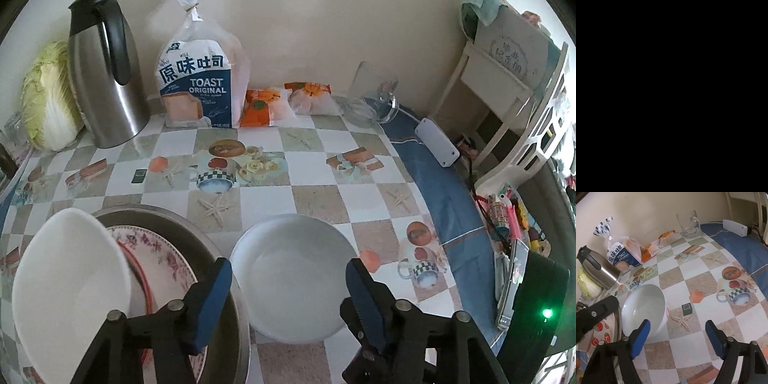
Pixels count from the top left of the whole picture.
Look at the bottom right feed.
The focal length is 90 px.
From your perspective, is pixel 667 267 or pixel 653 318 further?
pixel 667 267

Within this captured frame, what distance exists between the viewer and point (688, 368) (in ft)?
0.37

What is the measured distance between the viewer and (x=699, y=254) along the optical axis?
0.838ft

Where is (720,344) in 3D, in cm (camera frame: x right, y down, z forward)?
(4.1, 4.7, 5.7)

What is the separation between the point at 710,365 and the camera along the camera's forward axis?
0.10 m

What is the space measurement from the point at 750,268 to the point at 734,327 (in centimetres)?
15.5

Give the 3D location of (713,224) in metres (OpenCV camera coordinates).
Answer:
(0.199, -0.331, 0.341)

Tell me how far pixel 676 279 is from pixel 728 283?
12.8 cm

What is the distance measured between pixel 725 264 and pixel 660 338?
235mm

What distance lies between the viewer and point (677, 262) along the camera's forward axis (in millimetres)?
272

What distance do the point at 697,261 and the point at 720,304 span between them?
14.0 cm

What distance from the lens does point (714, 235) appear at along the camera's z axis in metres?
0.29

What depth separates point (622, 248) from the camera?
11.14 inches

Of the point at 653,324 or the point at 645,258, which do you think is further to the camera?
the point at 645,258

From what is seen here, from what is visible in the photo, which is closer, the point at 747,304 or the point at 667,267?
the point at 747,304

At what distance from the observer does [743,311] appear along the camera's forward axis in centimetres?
12.7

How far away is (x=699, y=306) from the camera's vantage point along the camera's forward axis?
6.76 inches
